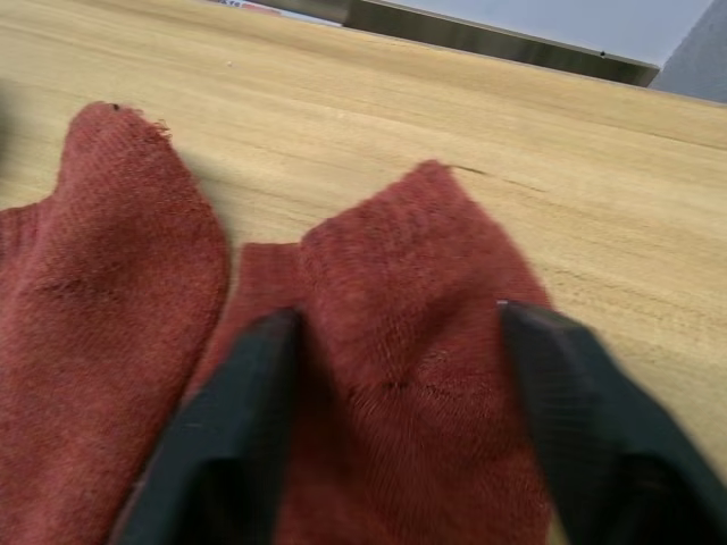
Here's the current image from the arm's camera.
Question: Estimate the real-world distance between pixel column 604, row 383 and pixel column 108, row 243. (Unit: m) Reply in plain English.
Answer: Around 0.109 metres, point to point.

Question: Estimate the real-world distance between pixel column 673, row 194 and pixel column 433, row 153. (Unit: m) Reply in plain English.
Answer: Around 0.074 metres, point to point.

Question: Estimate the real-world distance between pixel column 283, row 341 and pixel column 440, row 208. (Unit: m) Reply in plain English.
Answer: Around 0.047 metres, point to point.

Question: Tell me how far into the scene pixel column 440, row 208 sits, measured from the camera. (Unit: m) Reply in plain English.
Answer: It's about 0.103 metres away.

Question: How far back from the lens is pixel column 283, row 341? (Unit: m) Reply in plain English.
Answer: It's 0.082 metres away.

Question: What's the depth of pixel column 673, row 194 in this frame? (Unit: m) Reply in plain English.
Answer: Around 0.133 metres.

